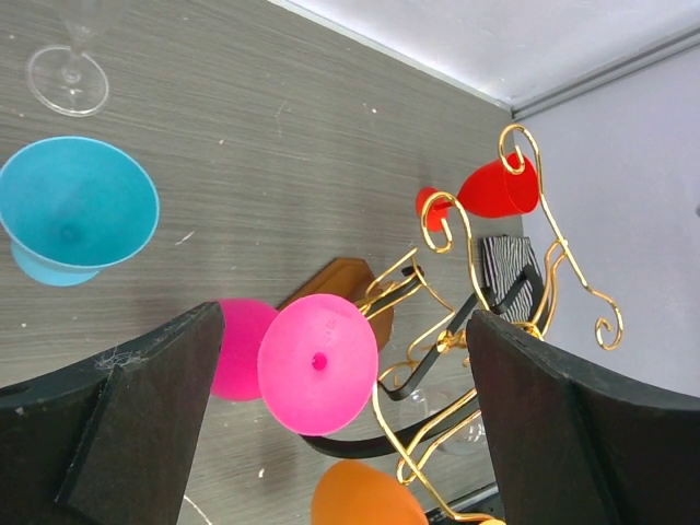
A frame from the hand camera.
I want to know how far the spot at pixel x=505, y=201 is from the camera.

About 56.6 cm

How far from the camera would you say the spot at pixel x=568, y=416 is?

About 8.1 cm

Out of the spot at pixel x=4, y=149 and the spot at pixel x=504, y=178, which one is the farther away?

The spot at pixel x=504, y=178

